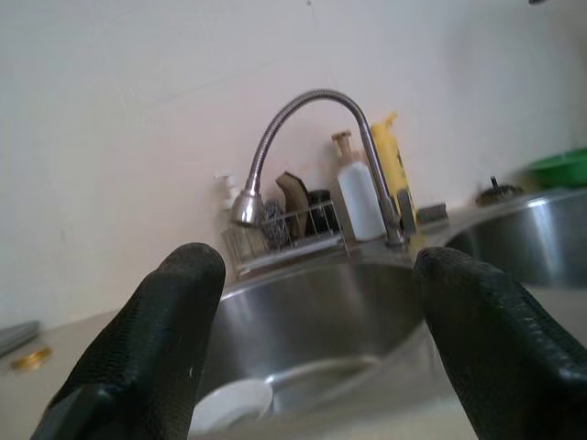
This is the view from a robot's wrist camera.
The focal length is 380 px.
Tell me how far into the scene the spot at pixel (331, 31) sits, measured from the camera.
(a) 26.4 inches (b) 18.5 inches
a

Looking at this photo, what's the depth of the spot at pixel (226, 104)?
(a) 53.9 inches (b) 27.2 inches
b

Tell me the distance from the viewpoint to the spot at pixel (440, 352).
(a) 6.5 inches (b) 11.9 inches (c) 3.6 inches
c

